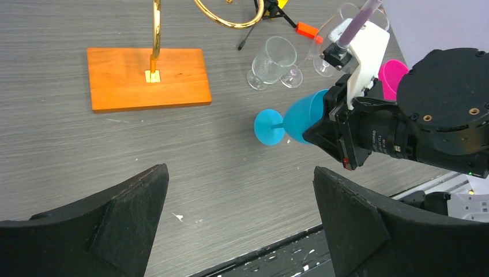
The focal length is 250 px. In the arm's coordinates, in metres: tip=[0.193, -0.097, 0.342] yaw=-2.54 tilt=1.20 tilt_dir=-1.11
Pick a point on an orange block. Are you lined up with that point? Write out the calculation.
Orange block: pixel (121, 90)
Going straight down, the gripper lands at: (179, 201)
Gap right in the image ≈ -0.119 m
Gap up in the image ≈ 0.187 m
Image right, in the arm's axes = (cos(yaw), sin(yaw)) = (cos(-2.54), sin(-2.54)) = (-0.824, -0.566)
Image up, in the arm's axes = (-sin(yaw), cos(yaw)) = (0.566, -0.824)
Move = gap right × image right + gap up × image up = -0.119 × (-0.824, -0.566) + 0.187 × (0.566, -0.824) = (0.204, -0.087) m
Target = tip + move = (0.193, -0.097) + (0.204, -0.087) = (0.397, -0.184) m
Distance to move = √(0.204² + (-0.087)²) = 0.222 m
Lined up (within 0.02 m)? 0.222 ≥ 0.02, so no
